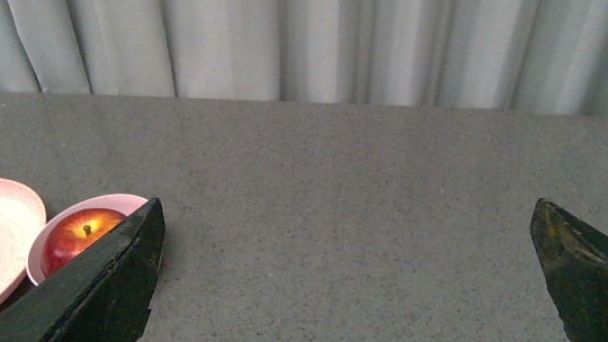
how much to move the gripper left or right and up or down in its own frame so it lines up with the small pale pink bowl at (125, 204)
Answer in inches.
The gripper should go 7.7 inches left and 9.9 inches down.

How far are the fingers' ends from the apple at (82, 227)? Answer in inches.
About 15.0 inches straight-line.

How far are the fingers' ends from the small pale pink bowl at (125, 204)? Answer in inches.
About 16.7 inches straight-line.

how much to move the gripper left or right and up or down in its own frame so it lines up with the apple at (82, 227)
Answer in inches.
To line the gripper up with the apple at (82, 227) in its own frame, it should move 8.2 inches left and 9.0 inches down.

